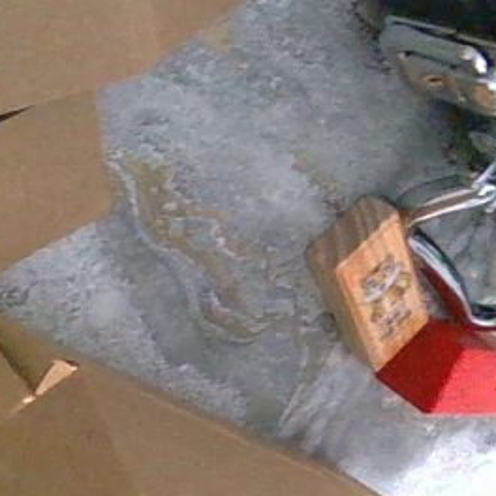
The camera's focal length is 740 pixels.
Question: Suppose a caption reads 'the wooden block near (359, 260) appears on the right side of the red block near (455, 369)'. Is the caption in error? Answer in JSON.
Answer: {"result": "yes"}

Question: Which direction, right or left as seen in the image, should the wooden block near (359, 260) be nudged to get it farther from the red block near (455, 369)? Answer in JSON.
Answer: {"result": "left"}

